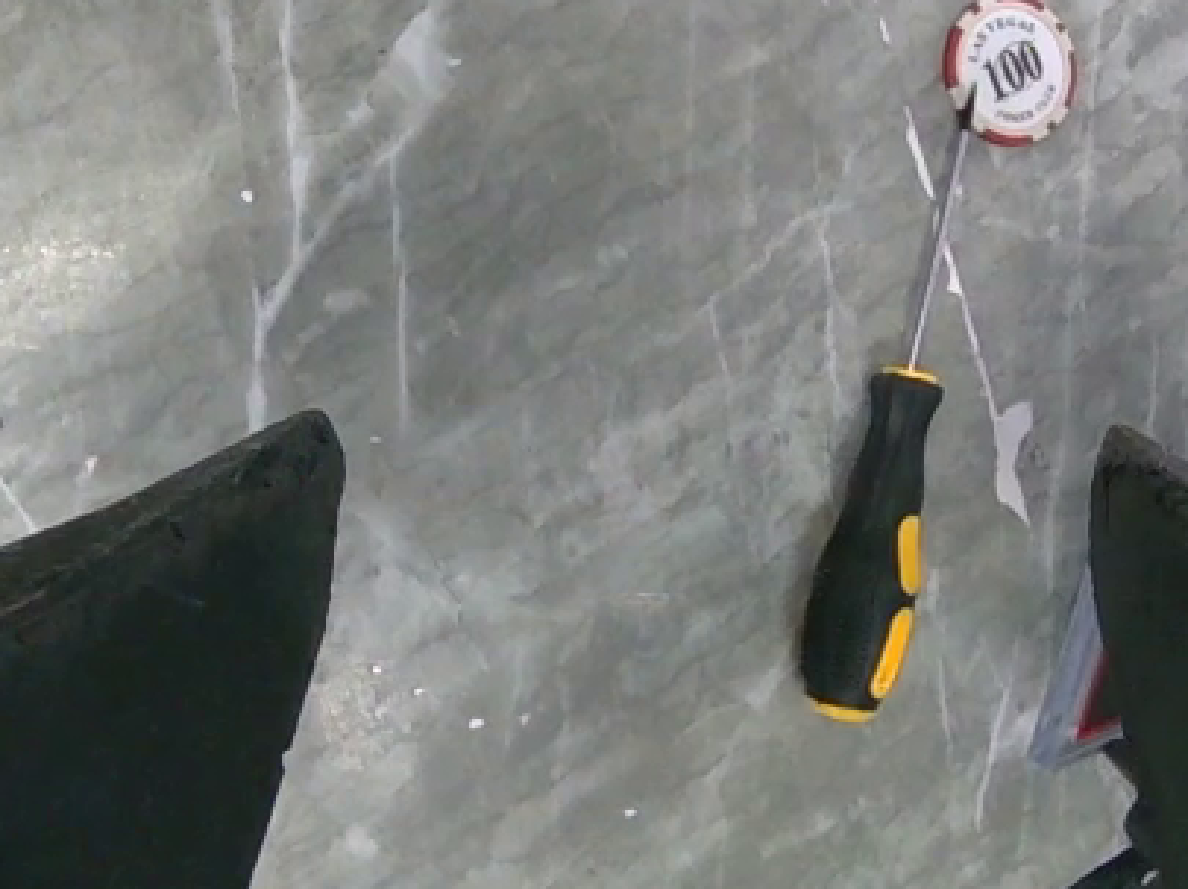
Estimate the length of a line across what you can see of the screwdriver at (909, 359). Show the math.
True size: about 15.3 cm
Edge pixels: (839, 717), (959, 112)
Size in pixels = sqrt((959 - 839)^2 + (717 - 112)^2) = 617 px
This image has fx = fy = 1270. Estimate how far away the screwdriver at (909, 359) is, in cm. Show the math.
Distance from the camera = focal length * true size / size in pixels = 1270 * 15.3 / 617 = 31.5 cm
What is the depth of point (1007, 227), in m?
0.336
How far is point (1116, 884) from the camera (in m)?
0.356
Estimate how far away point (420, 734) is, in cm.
28.0
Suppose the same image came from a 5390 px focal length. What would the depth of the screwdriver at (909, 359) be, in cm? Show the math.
Distance from the camera = focal length * true size / size in pixels = 5390 * 15.3 / 617 = 133.7 cm
